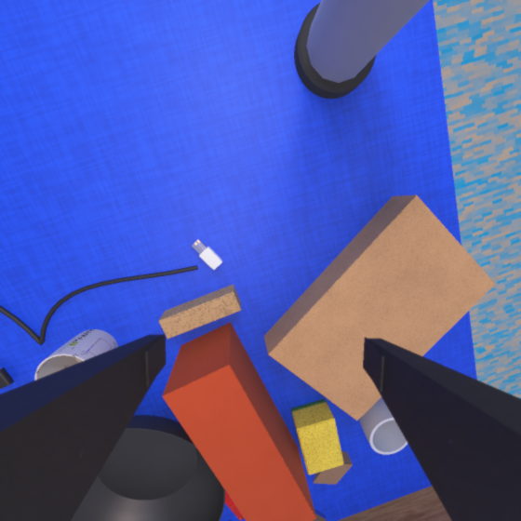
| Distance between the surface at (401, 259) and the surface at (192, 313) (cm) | 26 centimetres |
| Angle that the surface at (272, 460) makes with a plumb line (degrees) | 90 degrees |
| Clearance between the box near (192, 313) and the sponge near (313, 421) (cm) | 19 centimetres |
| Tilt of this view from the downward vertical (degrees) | 14 degrees |
